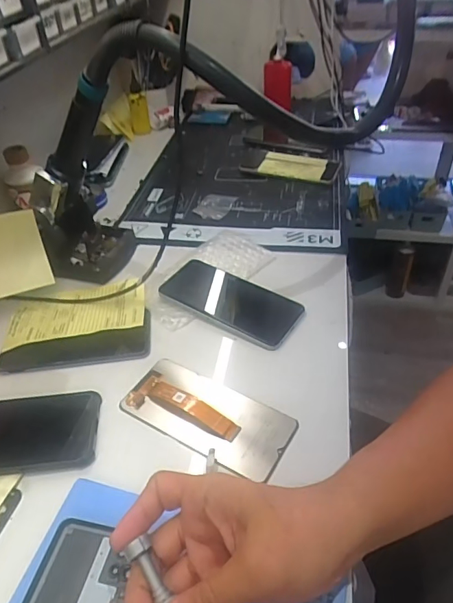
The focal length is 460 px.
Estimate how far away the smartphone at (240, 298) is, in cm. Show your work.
Edge pixels: (171, 275), (292, 331)
Actual size across the view ≈ 15.6 cm
Apparent size = √((292 - 171)² + (331 - 275)²) = 133 px
Distance from the camera = focal length · actual size / apparent size = 460 · 15.6 / 133 = 54.0 cm
